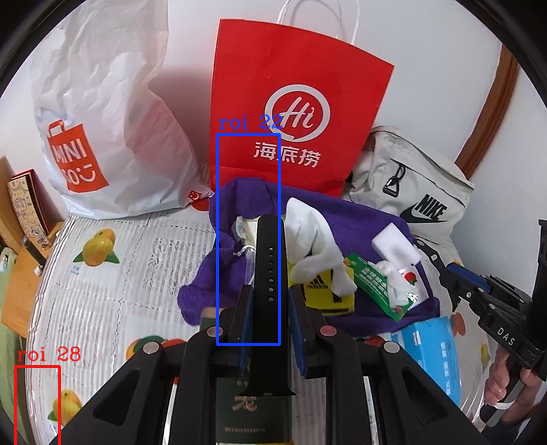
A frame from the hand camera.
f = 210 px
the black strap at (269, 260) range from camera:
0.14 metres
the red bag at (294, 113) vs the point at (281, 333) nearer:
The point at (281, 333)
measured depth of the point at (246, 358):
0.08 metres
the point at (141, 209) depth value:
0.25 metres
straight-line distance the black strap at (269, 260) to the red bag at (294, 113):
0.20 metres
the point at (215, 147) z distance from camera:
0.28 metres
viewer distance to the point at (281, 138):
0.27 metres
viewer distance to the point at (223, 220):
0.26 metres
